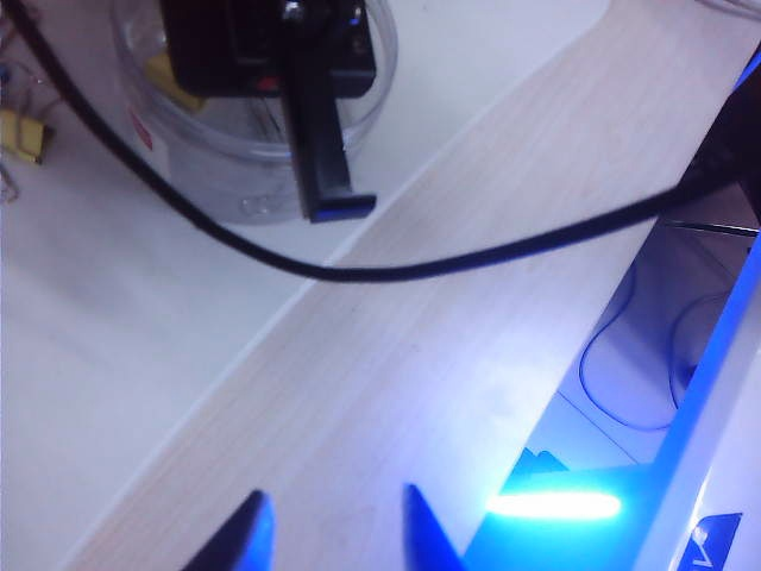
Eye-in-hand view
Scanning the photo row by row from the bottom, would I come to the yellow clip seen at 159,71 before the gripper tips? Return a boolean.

false

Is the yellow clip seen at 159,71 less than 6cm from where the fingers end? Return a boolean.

false

